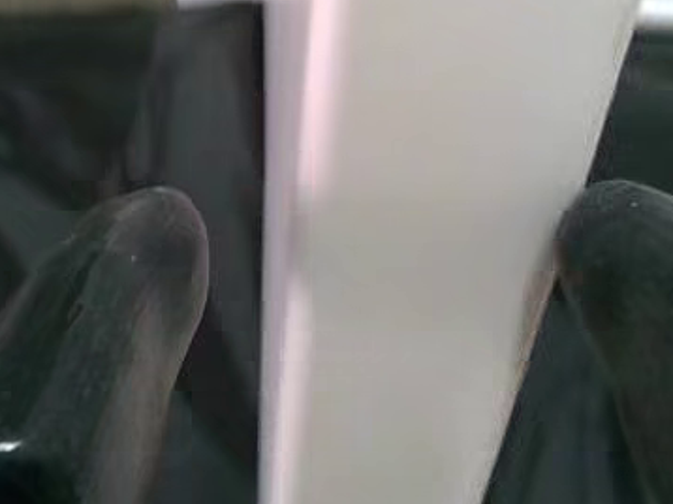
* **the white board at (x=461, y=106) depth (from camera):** 9 centimetres
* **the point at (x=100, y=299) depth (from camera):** 7 centimetres
